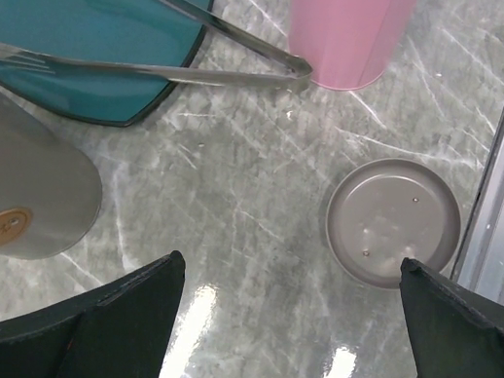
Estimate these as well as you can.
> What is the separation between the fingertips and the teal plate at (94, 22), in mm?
roughly 340 mm
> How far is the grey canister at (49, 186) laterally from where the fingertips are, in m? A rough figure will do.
0.17 m left
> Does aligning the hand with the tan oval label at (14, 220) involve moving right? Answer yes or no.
no
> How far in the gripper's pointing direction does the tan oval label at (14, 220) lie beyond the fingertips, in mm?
roughly 68 mm
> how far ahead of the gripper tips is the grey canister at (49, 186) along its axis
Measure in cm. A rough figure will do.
roughly 10 cm
